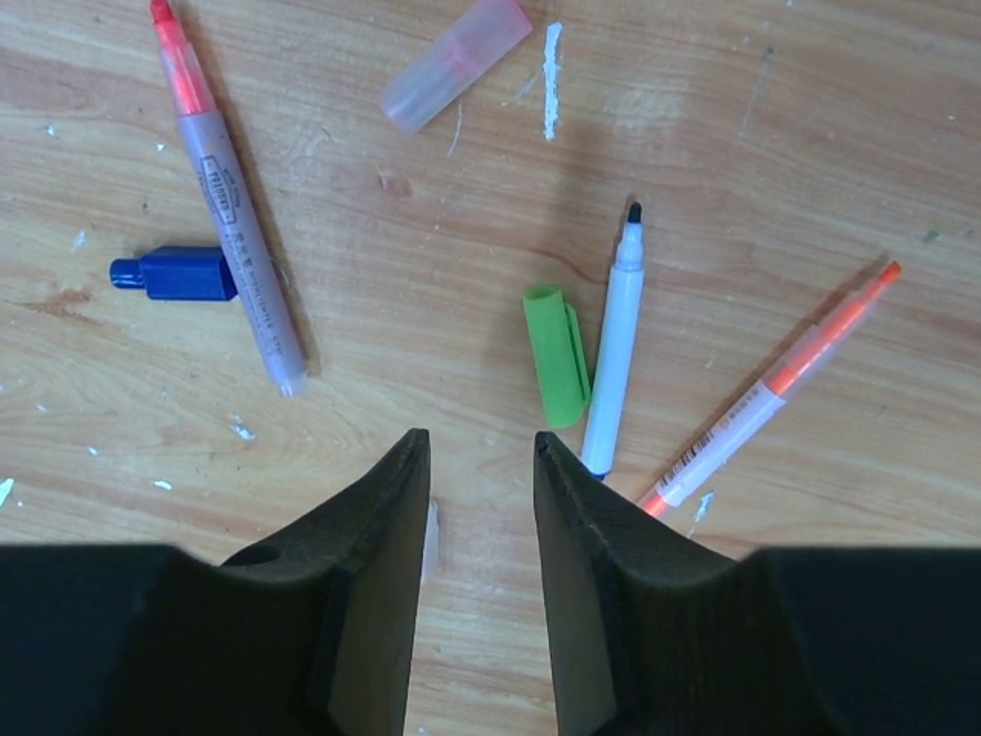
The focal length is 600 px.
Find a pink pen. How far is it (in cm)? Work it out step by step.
Position in the image: (200, 118)
Opposite edges: (208, 203), (245, 190)
Apparent size = √((245 − 208)² + (203 − 190)²) = 39 px
True size ≈ 1.0 cm
Depth = focal length × true size / apparent size = 600 × 1.0 / 39 = 15.4 cm
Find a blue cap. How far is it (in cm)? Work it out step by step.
Position in the image: (172, 272)
Opposite edges: (173, 246), (173, 299)
Apparent size = 299 − 246 = 53 px
True size ≈ 1.5 cm
Depth = focal length × true size / apparent size = 600 × 1.5 / 53 = 17.0 cm
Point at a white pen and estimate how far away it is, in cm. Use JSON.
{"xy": [624, 290], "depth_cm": 16.0}
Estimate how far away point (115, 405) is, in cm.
19.9
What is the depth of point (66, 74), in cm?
15.1
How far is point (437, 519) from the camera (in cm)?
21.2
